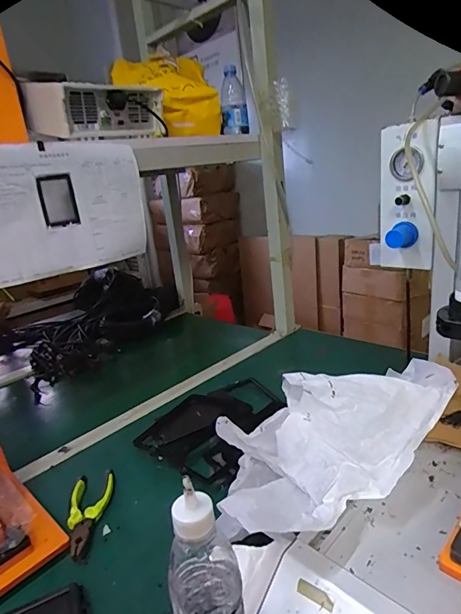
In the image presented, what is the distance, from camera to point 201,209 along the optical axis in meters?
2.57

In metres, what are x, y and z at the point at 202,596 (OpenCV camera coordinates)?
(-0.023, 0.235, 0.331)

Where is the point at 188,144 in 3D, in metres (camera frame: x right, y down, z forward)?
(-0.086, -0.336, 0.840)

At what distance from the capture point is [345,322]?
2.14 metres

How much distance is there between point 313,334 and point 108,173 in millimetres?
684

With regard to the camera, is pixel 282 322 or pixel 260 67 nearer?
pixel 260 67

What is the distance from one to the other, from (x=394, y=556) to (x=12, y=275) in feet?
2.11

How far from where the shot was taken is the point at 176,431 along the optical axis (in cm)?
73.6

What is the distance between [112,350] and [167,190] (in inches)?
21.38

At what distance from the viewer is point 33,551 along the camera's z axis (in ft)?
1.69

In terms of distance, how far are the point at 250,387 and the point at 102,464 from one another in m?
0.34

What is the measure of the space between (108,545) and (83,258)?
46.2 centimetres

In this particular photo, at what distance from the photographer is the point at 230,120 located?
956 mm

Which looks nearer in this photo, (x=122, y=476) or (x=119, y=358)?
(x=122, y=476)

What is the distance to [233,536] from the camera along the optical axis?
48.9 centimetres

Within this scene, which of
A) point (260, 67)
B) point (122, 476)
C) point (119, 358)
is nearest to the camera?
point (122, 476)

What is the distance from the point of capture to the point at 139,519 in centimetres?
57.5

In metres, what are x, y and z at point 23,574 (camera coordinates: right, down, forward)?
(-0.251, 0.325, 0.493)

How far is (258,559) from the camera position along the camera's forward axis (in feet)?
1.49

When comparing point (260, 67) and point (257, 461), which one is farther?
point (260, 67)

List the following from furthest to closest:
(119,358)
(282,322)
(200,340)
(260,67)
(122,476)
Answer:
1. (200,340)
2. (119,358)
3. (282,322)
4. (260,67)
5. (122,476)

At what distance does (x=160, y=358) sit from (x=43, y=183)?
84.8 cm

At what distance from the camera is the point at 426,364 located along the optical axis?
0.60 m
